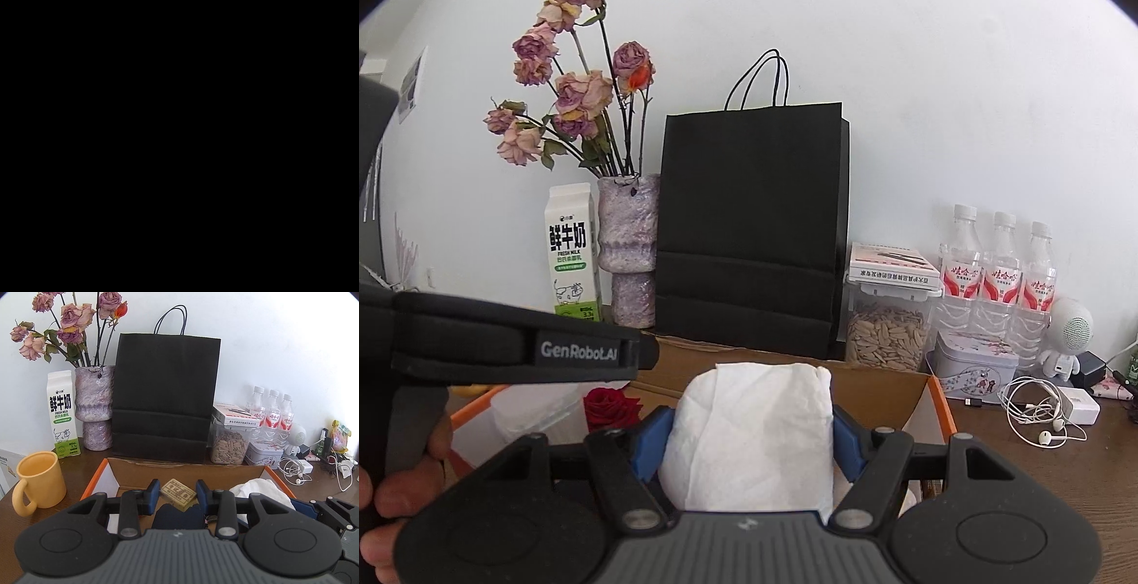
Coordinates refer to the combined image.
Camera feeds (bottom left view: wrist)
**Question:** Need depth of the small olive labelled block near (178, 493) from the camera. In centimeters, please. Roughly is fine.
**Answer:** Approximately 13 centimeters.

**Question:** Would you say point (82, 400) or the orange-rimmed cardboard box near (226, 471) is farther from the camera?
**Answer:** Point (82, 400) is deeper.

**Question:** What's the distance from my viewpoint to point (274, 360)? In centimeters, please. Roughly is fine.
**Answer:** Around 45 centimeters.

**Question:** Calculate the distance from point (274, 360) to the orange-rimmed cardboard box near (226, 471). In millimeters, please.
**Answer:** Approximately 418 millimeters.

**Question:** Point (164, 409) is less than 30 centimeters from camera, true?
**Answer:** No

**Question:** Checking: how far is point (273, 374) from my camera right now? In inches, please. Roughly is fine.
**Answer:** I'd estimate 18 inches.

